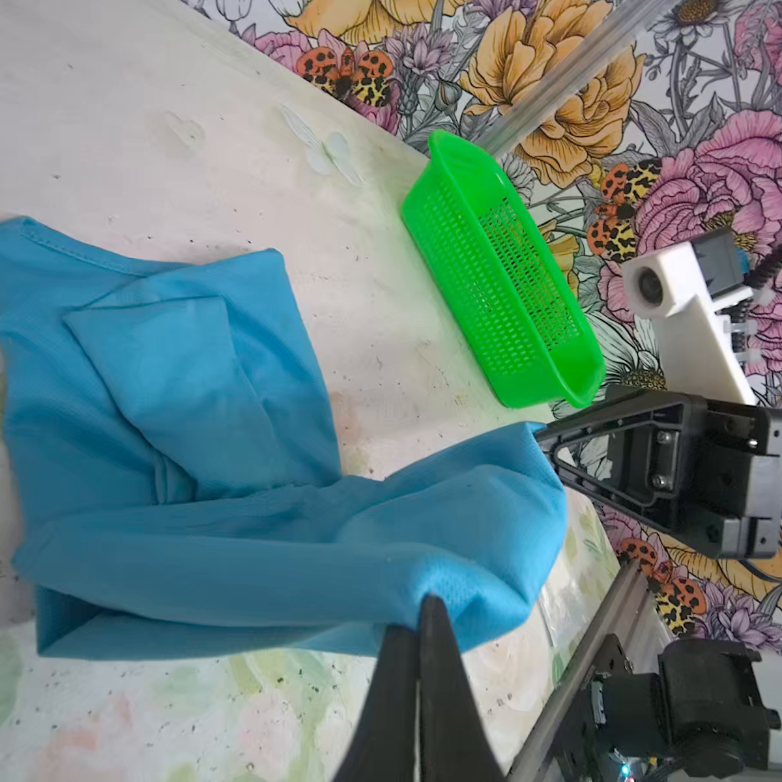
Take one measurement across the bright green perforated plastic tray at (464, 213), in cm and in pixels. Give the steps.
Real size ≈ 31.7 cm
Opposite edges: (429, 146), (562, 397)
Size in pixels = sqrt((562 - 429)^2 + (397 - 146)^2) = 284 px
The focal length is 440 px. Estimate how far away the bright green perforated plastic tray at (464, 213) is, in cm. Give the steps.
Distance from the camera = focal length * real size / size in pixels = 440 * 31.7 / 284 = 49.1 cm
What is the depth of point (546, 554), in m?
0.129
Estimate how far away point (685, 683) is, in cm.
39.0
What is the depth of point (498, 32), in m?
0.642
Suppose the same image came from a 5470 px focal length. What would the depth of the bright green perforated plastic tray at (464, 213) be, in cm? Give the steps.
Distance from the camera = focal length * real size / size in pixels = 5470 * 31.7 / 284 = 610.6 cm
